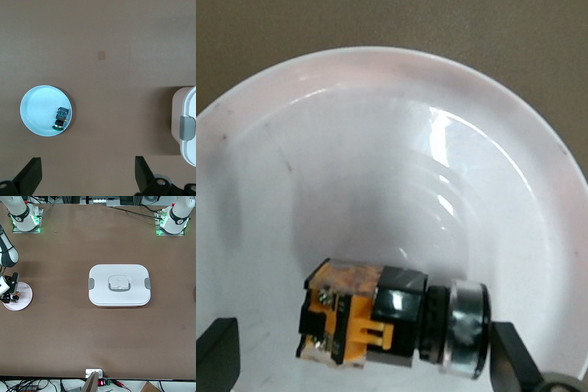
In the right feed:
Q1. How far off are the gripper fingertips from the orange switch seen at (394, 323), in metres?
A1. 0.026m

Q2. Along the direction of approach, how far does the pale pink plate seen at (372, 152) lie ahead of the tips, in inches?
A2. 0.7in

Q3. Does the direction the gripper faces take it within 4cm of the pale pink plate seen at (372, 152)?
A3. no

